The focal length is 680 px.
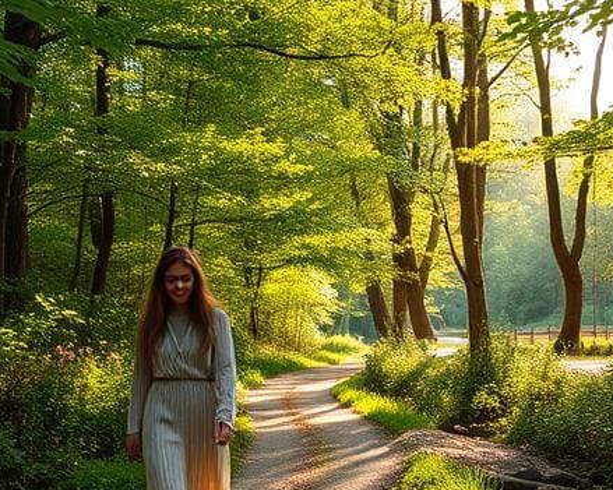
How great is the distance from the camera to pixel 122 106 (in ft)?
48.0

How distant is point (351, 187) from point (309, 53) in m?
11.8

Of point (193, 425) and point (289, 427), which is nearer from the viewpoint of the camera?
point (193, 425)

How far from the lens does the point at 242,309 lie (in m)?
24.6

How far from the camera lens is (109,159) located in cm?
1029

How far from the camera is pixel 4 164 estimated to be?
11.0 metres

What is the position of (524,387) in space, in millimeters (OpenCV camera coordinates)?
(3692, 2423, 11185)

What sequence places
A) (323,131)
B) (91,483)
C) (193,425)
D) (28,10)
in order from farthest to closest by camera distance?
(323,131) > (91,483) > (193,425) > (28,10)

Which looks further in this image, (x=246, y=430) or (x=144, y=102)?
(x=144, y=102)

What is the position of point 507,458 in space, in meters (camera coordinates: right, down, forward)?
(2.48, 2.64, 8.08)

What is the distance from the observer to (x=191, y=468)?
4.41 metres

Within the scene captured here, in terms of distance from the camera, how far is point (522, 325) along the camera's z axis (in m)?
67.1

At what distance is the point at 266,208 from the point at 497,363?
5923 mm

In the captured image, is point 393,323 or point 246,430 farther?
point 393,323

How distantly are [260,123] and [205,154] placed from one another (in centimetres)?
337

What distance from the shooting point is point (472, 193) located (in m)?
13.4

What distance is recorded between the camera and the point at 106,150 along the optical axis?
34.3 feet

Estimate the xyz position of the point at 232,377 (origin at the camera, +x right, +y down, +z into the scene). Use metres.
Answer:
(-0.48, 0.88, 4.44)

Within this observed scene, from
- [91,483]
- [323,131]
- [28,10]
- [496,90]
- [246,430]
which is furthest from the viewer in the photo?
[496,90]

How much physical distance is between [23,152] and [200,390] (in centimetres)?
779

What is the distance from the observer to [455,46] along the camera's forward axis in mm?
14780

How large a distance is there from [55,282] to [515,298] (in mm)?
62296

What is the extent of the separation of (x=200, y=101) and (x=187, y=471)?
1130 centimetres
